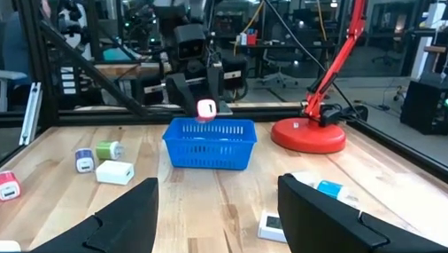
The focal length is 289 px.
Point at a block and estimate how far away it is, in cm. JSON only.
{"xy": [205, 108], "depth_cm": 43.5}
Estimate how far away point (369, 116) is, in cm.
338.8
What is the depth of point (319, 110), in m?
0.599
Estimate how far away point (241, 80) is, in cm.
51.1
